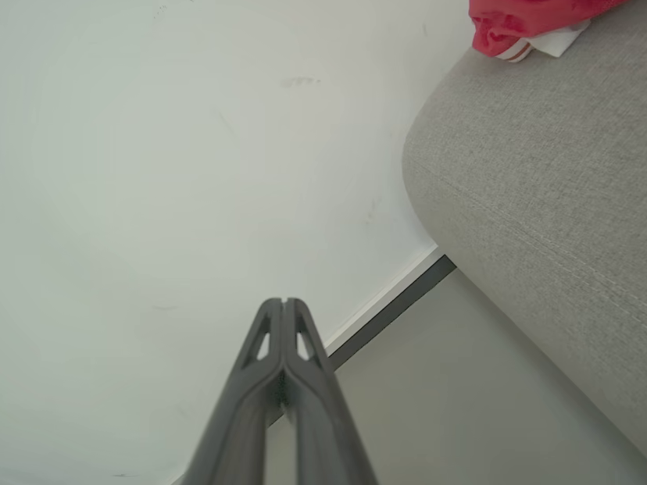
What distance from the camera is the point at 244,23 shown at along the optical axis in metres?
0.494

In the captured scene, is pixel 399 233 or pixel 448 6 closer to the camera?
pixel 448 6

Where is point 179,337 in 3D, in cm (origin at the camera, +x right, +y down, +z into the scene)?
(-27.1, 17.6, 67.4)

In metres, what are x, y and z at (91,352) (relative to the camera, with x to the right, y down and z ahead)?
(-0.435, 0.204, 0.650)

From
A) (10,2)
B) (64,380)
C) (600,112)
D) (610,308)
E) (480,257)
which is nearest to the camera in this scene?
(610,308)

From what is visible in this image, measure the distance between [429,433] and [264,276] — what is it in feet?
1.199

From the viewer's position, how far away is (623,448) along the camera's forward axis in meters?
0.395

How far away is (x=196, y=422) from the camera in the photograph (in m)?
0.777

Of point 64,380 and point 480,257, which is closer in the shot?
point 480,257

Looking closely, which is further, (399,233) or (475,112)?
(399,233)

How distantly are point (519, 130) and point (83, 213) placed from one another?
563 mm

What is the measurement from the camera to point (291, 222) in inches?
24.55

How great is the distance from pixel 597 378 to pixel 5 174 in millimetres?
694

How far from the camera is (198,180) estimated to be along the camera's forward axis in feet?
1.848

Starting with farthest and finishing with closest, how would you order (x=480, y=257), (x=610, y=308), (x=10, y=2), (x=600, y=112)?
(x=10, y=2) > (x=480, y=257) > (x=600, y=112) > (x=610, y=308)

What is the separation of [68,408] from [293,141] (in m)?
0.693

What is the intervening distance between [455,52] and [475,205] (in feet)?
1.139

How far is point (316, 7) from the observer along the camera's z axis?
50.4 centimetres

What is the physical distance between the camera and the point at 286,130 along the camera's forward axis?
0.561 metres

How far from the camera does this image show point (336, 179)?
0.608 metres

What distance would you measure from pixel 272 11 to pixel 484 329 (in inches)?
21.36

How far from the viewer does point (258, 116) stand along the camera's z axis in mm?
544

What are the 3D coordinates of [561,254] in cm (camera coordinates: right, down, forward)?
(13.9, 0.8, 23.3)
